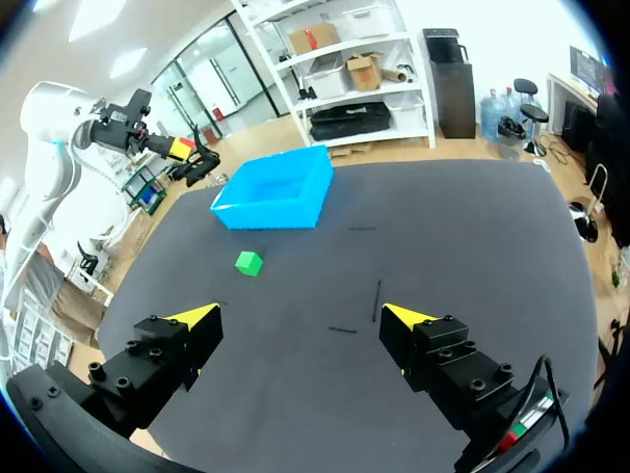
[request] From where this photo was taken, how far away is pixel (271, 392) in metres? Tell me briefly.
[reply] That's 0.23 metres.
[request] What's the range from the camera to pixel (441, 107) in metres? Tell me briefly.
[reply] Maybe 1.38 metres.
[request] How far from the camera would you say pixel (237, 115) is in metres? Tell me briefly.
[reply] Roughly 3.57 metres from the viewpoint.
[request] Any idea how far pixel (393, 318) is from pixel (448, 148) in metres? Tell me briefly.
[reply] It's about 1.90 metres.
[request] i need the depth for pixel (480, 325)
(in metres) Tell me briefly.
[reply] It's about 0.19 metres away.
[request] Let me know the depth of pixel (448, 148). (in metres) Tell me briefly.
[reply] It's roughly 1.47 metres from the lens.
